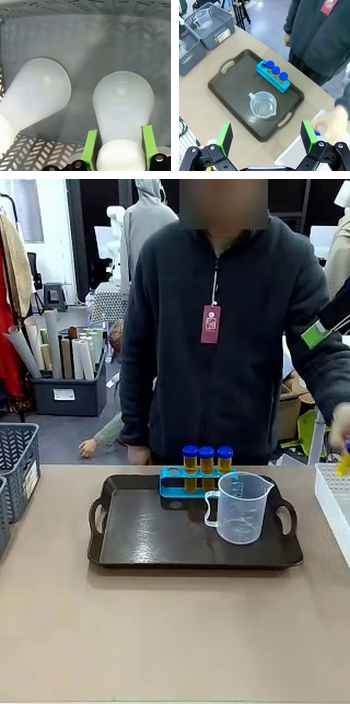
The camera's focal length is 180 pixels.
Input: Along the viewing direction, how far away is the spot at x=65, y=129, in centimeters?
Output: 28.7 cm.
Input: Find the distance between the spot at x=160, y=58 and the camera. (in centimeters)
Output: 22.1 cm.
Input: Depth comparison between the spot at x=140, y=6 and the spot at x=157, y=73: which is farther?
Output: The spot at x=157, y=73.
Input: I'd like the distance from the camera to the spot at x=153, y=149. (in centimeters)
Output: 10.9 cm.
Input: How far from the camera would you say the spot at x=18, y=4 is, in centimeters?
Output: 13.0 cm.
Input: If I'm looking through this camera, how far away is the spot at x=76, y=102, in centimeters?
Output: 26.6 cm.
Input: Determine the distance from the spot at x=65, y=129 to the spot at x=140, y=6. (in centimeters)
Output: 21.9 cm.
